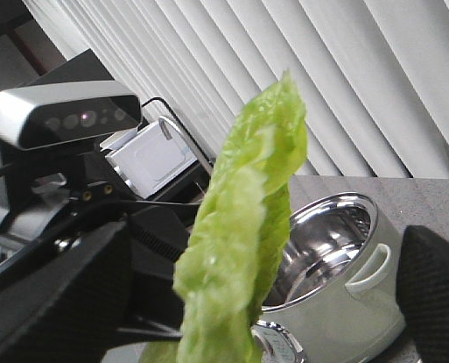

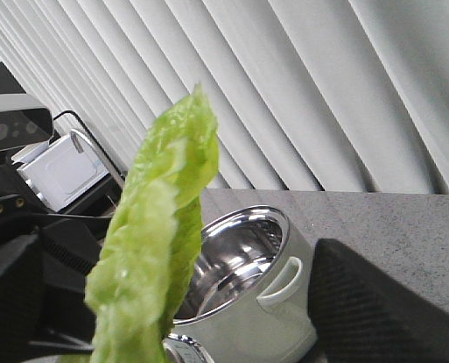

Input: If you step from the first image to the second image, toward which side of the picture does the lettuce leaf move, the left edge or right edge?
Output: left edge
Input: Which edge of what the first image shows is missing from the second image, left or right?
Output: left
